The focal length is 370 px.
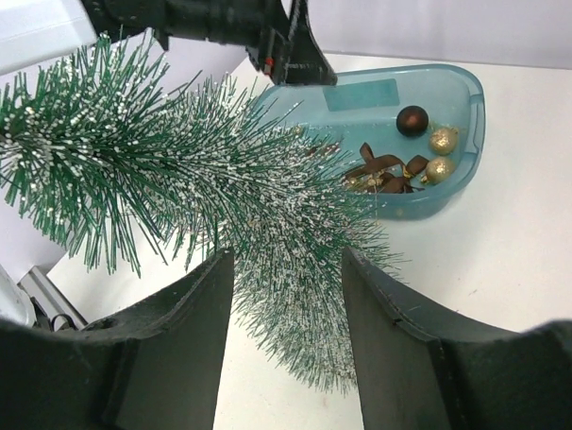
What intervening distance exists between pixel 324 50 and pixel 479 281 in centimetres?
62.9

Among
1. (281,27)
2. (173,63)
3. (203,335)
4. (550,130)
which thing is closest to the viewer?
(203,335)

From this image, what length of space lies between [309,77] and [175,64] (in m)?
0.505

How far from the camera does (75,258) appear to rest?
2.355ft

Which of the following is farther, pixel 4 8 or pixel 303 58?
pixel 303 58

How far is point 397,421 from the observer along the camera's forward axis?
0.076 m

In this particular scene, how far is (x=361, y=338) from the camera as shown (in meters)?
0.107

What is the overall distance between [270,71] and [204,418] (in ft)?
1.343

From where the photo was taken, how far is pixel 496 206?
0.469 meters

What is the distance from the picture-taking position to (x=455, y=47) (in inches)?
25.45

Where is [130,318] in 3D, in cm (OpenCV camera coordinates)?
(-3.4, 2.2, 8.0)

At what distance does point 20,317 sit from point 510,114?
712 millimetres

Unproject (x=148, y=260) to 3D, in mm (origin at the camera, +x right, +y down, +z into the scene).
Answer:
(-237, 78, 639)

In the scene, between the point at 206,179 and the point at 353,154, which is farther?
the point at 353,154

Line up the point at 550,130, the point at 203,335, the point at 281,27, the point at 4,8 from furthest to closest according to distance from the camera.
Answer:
the point at 550,130 > the point at 281,27 > the point at 4,8 > the point at 203,335

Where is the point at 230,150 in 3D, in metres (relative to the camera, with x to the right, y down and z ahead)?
(-0.023, -0.027, 0.154)

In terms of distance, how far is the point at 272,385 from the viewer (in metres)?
0.443

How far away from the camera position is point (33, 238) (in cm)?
73.8

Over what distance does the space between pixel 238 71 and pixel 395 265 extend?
2.141 ft

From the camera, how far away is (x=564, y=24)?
0.521 metres

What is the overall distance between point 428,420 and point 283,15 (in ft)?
1.441

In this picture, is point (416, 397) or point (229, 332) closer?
point (416, 397)

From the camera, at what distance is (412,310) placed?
83 millimetres
